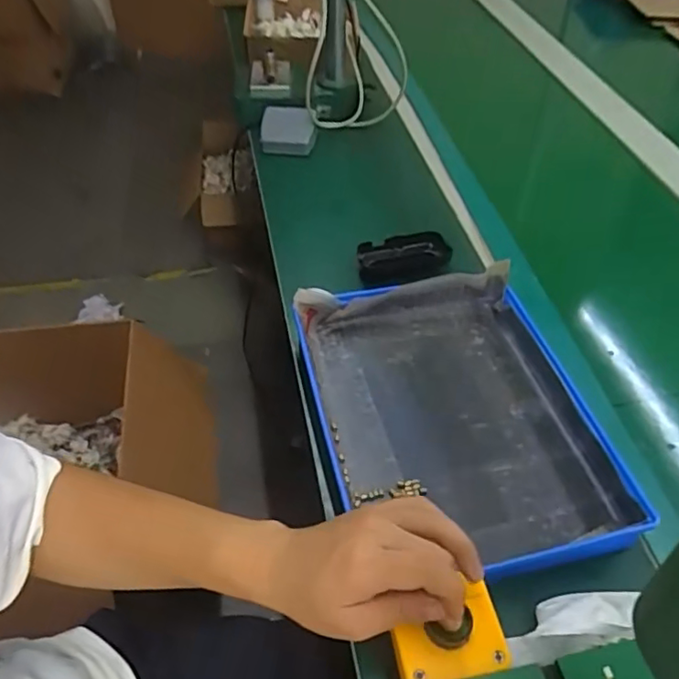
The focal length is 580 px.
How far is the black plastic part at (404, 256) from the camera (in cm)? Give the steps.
Opposite edges: (357, 268), (452, 248)
True span ≈ 11.3 cm
Apparent span = √((452 − 357)² + (268 − 248)²) = 97 px
Depth = focal length × true span ÷ apparent span = 580 × 11.3 ÷ 97 = 67.6 cm
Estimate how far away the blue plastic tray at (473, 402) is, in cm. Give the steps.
Opposite edges: (438, 276), (514, 575)
True span ≈ 28.2 cm
Apparent span = √((514 − 438)² + (575 − 276)²) = 309 px
Depth = focal length × true span ÷ apparent span = 580 × 28.2 ÷ 309 = 52.9 cm
